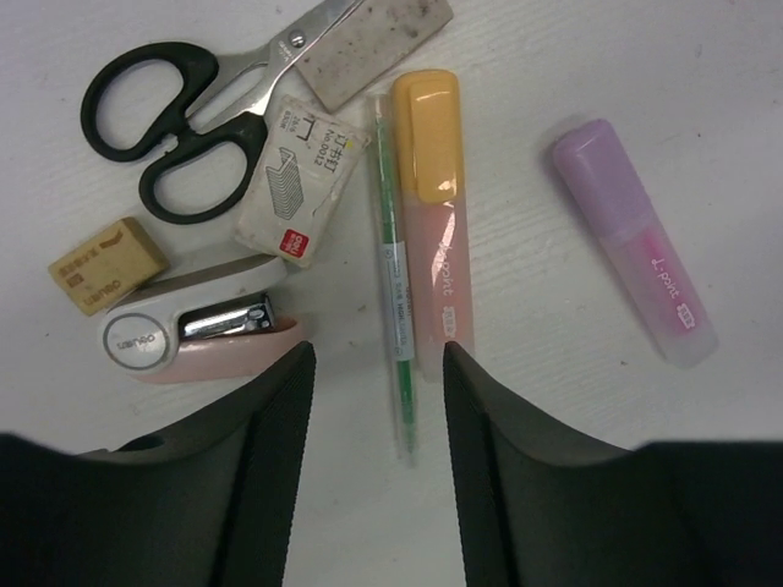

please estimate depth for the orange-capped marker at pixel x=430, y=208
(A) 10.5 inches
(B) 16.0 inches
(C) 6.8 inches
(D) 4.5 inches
C
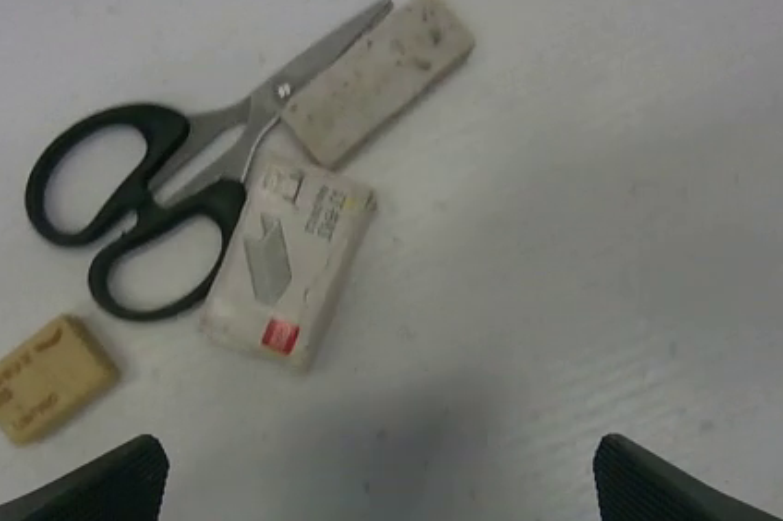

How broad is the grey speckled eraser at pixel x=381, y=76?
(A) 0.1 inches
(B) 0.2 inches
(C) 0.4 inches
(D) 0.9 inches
D
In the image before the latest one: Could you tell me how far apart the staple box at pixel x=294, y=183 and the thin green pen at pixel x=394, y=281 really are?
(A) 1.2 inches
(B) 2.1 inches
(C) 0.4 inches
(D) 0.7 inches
B
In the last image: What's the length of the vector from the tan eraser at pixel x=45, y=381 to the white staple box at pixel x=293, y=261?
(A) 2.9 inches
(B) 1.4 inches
A
